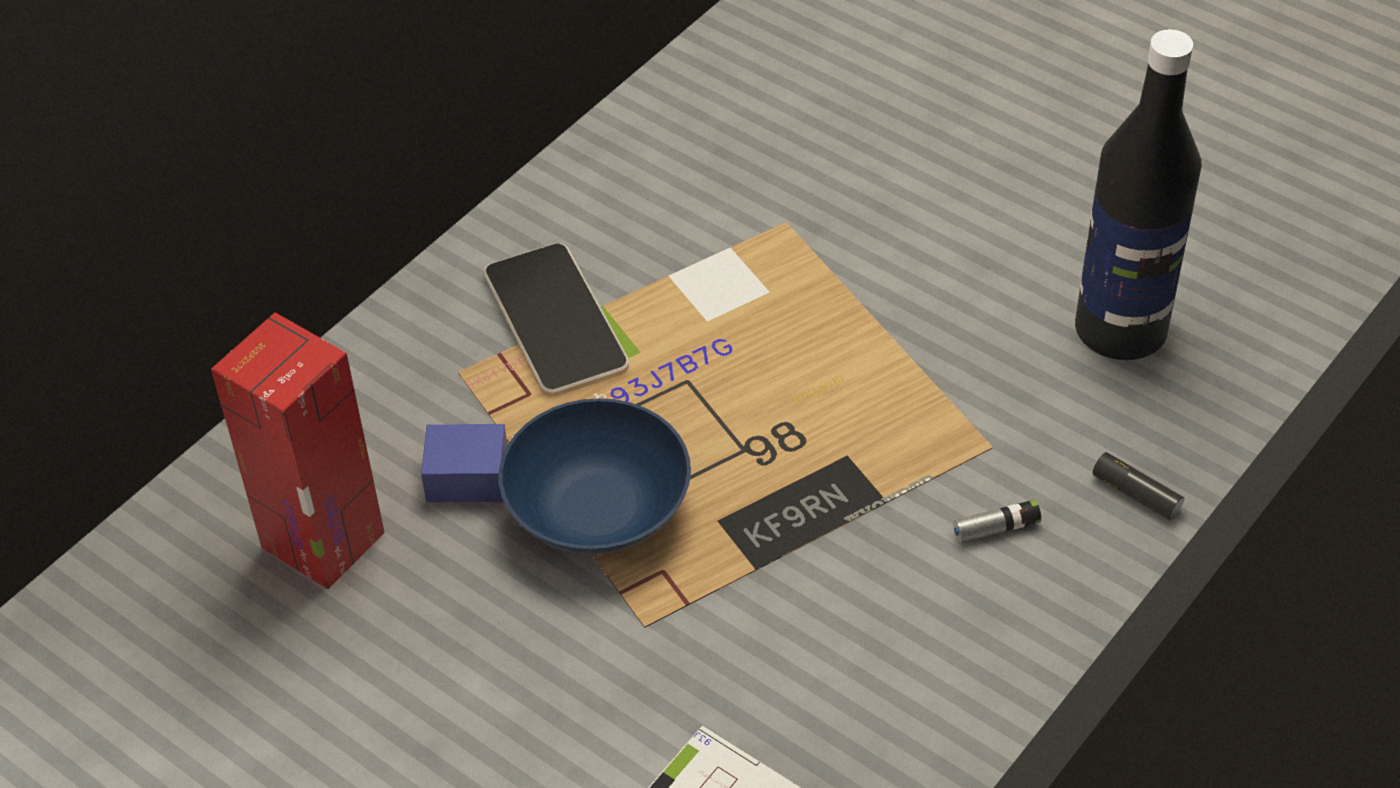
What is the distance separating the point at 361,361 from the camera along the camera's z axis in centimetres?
183.5

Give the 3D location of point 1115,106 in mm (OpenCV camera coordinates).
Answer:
(373, -258, 2016)

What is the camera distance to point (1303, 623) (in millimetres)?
1407

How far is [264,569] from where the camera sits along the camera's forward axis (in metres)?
1.699

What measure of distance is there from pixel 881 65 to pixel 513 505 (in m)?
0.616

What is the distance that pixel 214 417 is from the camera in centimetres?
217.1

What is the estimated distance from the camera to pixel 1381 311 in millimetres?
1226

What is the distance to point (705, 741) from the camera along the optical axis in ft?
5.123

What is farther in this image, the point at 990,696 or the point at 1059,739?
the point at 990,696

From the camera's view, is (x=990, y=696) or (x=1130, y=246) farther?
(x=1130, y=246)

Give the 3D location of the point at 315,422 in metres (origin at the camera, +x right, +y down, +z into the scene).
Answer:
(-0.269, 0.020, 1.568)

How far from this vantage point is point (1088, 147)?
198.2cm

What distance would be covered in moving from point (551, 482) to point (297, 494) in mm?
218

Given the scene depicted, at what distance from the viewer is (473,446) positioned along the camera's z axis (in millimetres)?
1728

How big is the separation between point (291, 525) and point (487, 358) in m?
0.258

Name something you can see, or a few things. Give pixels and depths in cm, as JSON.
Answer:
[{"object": "bowl", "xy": [594, 475], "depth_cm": 174.4}, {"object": "battery", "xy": [997, 521], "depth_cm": 169.3}]

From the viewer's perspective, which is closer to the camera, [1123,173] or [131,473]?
[1123,173]

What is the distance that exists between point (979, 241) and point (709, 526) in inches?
14.97
